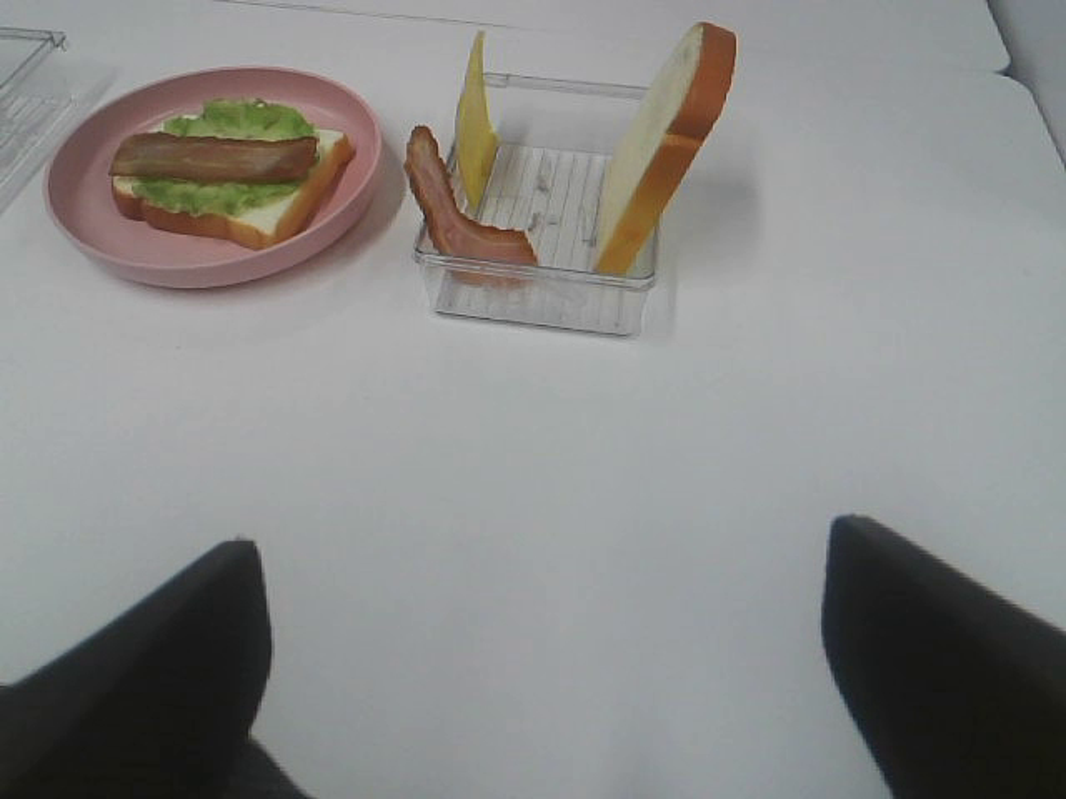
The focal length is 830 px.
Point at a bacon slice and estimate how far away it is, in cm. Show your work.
Pixel: (205, 158)
Endpoints: (116, 155), (314, 161)
Span in the image = sqrt((314 - 116)^2 + (161 - 155)^2) = 198 px
Actual span: about 12.4 cm
Depth = focal length * actual span / span in the image = 830 * 12.4 / 198 = 52.0 cm
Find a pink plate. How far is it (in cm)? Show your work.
Pixel: (142, 253)
Endpoints: (49, 207), (381, 148)
Span in the image = sqrt((381 - 49)^2 + (207 - 148)^2) = 337 px
Actual span: about 19.8 cm
Depth = focal length * actual span / span in the image = 830 * 19.8 / 337 = 48.8 cm
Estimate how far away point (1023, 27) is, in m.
0.67
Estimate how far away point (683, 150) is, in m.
0.42
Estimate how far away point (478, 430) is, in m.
0.43
